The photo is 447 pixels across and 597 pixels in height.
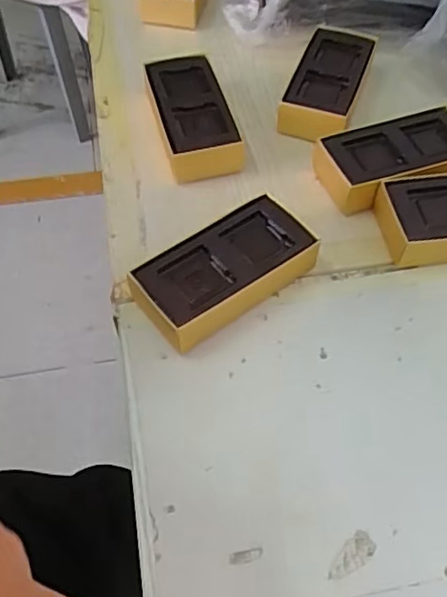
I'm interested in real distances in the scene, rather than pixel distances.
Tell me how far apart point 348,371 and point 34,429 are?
0.91 m

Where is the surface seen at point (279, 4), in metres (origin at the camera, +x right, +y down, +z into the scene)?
(0.049, -0.257, 0.502)

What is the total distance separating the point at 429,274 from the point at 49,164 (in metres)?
1.44

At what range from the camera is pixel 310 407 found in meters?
0.35

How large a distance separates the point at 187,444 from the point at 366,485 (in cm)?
10.1

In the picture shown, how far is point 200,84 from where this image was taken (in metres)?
0.47

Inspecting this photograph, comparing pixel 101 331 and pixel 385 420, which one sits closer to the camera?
pixel 385 420

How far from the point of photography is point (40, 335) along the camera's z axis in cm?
126.1

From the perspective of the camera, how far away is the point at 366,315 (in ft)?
1.26

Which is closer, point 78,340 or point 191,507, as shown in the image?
point 191,507

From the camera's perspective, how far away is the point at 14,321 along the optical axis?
1.29m

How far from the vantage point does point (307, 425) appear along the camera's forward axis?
0.34m

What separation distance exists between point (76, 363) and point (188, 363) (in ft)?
2.95

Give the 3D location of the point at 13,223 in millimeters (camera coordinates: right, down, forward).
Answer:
(-512, -183, 1424)

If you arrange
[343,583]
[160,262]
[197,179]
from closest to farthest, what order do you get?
[343,583] < [160,262] < [197,179]

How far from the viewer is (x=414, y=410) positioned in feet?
1.15

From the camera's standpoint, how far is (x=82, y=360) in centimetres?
121.5

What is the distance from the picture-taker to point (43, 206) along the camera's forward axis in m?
1.44

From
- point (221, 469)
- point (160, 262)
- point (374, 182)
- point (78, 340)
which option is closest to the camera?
point (221, 469)

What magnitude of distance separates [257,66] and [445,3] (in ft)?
0.55

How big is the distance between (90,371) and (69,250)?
32.5 cm

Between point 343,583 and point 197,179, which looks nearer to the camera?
point 343,583

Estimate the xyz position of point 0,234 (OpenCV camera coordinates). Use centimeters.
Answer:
(-54.0, -15.4, 141.7)
